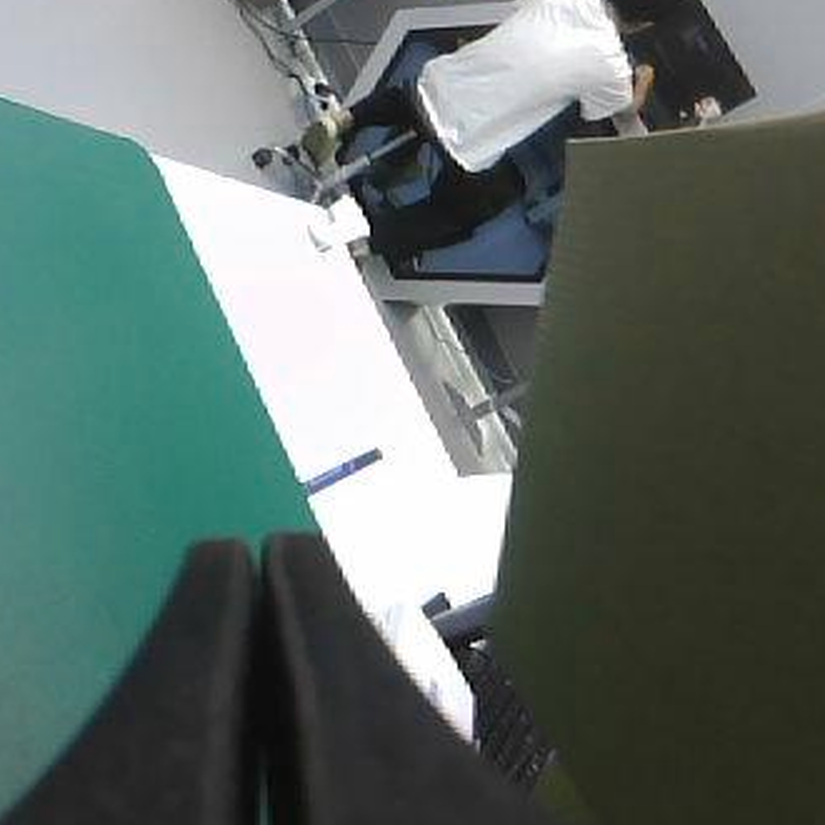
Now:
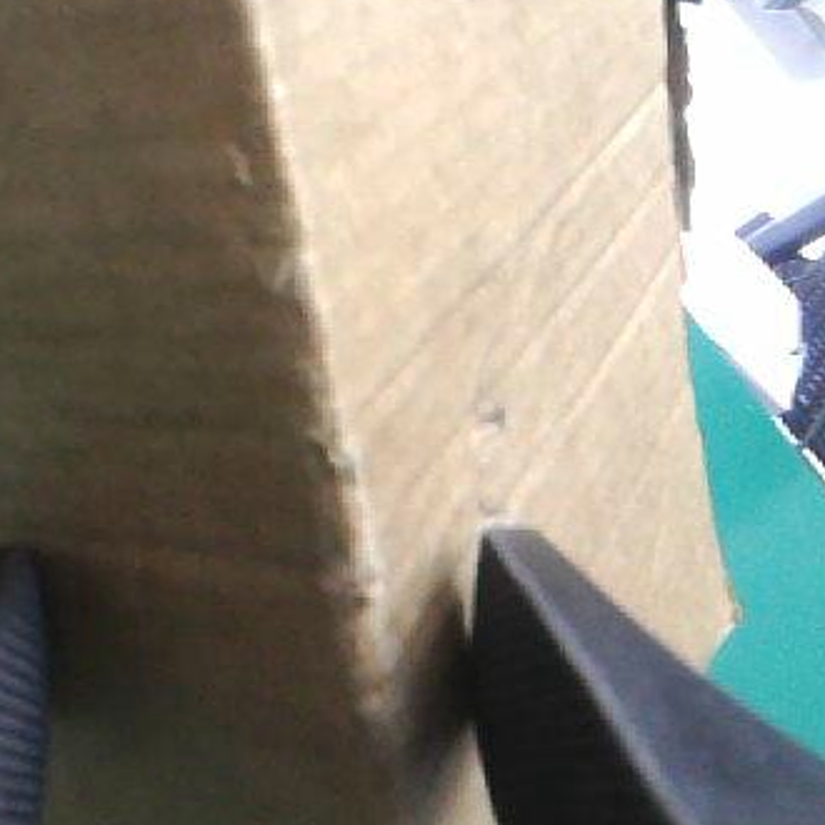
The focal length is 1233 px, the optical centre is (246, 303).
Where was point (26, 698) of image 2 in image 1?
on the gripper
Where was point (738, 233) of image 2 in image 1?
[421, 606]
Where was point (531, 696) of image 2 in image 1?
on the gripper
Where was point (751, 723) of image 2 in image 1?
on the gripper
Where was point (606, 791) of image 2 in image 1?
on the gripper
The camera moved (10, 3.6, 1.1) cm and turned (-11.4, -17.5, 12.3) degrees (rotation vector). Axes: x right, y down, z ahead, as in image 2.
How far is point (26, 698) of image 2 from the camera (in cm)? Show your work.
Match in image 1: it moves with the camera, so can't triangulate
Depth by eye ~ 10.7 cm
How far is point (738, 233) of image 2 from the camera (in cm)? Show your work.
Match in image 1: (421, 606)
Lens distortion: small
With the camera's turn undone = (421, 606) rotated by (11.4, 17.5, -12.3) degrees = (865, 283)
Shift in x = 865 - 738 = 127 px
Pixels from centre = 865 - 246 = 619 px
Depth = (focal length * move right - pixels from centre * move ahead) / shift = (1233 * 10 - 619 * 1.1) / 127 = (12330 - 680.9) / 127 = 11649.1 / 127 = 91.7 cm
